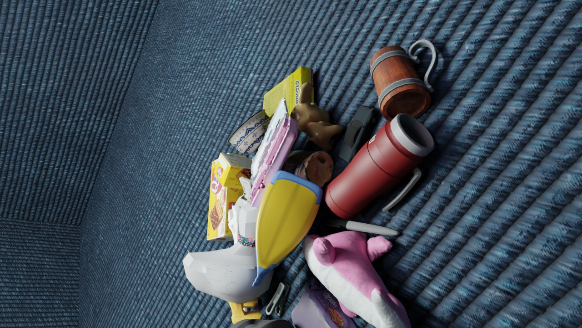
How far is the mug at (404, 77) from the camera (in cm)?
69.4
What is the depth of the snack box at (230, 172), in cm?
107.9
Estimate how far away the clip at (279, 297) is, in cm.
90.3
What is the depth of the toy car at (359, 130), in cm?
79.2
